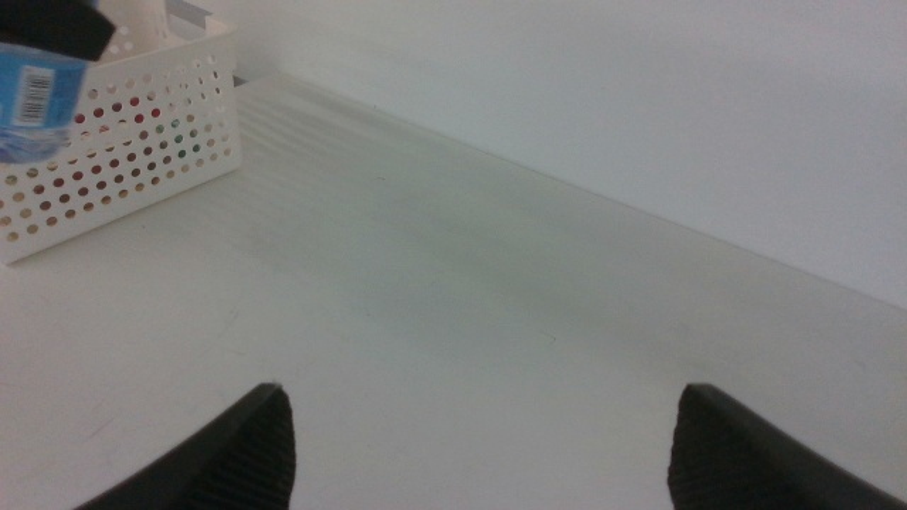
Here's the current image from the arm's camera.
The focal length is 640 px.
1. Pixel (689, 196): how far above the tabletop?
About 1.3 in.
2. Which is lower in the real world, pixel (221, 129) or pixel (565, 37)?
Pixel (221, 129).
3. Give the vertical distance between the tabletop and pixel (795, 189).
About 2.9 in.
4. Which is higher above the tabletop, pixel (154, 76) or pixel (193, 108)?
Pixel (154, 76).
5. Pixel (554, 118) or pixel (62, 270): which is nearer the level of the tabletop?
Pixel (62, 270).
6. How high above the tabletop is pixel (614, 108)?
About 3.8 in.
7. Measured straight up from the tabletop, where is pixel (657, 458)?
About 0.0 in.
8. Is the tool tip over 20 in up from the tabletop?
No.
